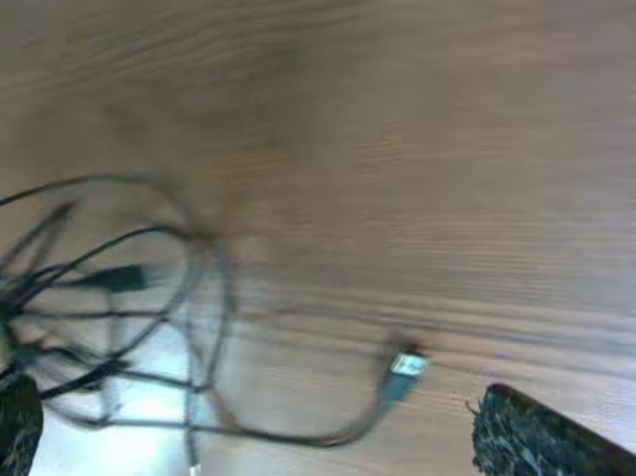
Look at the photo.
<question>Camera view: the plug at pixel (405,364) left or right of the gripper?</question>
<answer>Right</answer>
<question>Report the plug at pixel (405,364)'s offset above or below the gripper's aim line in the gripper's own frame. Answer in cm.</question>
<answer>Down by 8.4 cm</answer>
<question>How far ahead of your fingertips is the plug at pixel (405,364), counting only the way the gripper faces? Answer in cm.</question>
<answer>Roughly 11.1 cm</answer>
